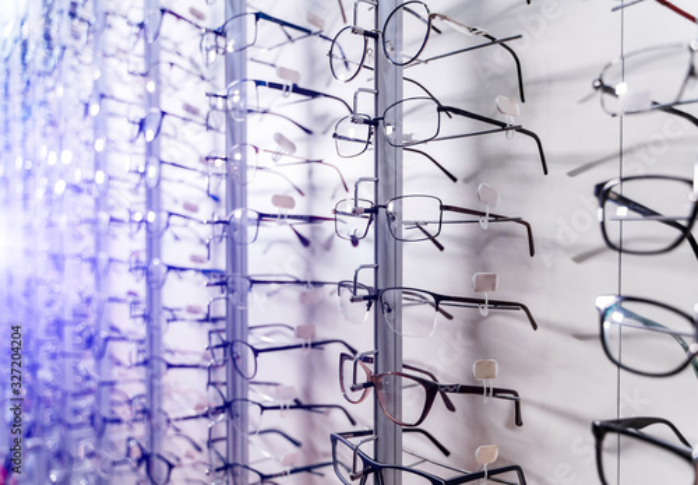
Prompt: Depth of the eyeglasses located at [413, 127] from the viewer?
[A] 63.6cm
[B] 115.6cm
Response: [A] 63.6cm

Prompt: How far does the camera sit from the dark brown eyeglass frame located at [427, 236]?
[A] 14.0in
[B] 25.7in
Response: [B] 25.7in

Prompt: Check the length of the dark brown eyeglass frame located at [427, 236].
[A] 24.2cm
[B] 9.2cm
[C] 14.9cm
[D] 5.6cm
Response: [C] 14.9cm

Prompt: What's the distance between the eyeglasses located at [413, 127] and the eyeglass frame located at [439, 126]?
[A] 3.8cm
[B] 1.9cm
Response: [A] 3.8cm

